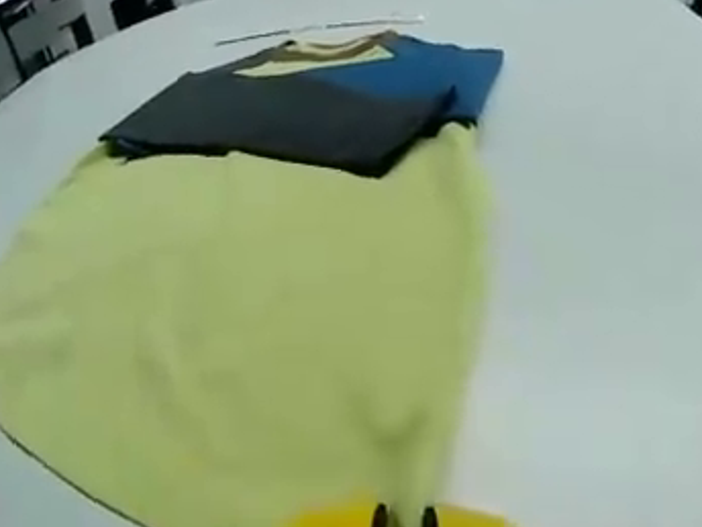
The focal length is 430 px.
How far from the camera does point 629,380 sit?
0.403ft

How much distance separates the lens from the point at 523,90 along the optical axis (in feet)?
0.872

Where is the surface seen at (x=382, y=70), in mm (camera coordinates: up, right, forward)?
(152, 22, 313)

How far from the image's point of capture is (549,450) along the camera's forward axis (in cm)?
11.5

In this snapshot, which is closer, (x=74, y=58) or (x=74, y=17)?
(x=74, y=58)

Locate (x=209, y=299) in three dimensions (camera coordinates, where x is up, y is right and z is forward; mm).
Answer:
(-15, -64, 186)

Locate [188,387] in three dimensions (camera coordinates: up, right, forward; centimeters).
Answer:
(-4.8, -6.5, 15.8)

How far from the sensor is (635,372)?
0.124 m

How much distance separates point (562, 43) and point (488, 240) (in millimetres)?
294

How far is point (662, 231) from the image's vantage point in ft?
0.529

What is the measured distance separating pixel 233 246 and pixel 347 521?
0.481ft

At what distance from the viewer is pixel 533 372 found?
0.441 feet

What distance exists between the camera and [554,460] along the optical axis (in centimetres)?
11.3

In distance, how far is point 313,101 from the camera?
289 mm

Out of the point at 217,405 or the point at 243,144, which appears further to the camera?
the point at 243,144

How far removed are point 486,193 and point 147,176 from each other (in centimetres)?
22.5

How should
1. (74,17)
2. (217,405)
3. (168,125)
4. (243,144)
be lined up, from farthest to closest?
1. (74,17)
2. (168,125)
3. (243,144)
4. (217,405)

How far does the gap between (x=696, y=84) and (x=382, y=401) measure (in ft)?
1.224

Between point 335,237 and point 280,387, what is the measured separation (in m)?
0.074

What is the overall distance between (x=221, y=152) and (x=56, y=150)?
293mm

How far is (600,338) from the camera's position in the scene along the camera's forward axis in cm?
13.6

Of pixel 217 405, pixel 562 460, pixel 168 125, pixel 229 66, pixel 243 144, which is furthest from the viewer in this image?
pixel 229 66

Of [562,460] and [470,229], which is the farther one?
[470,229]
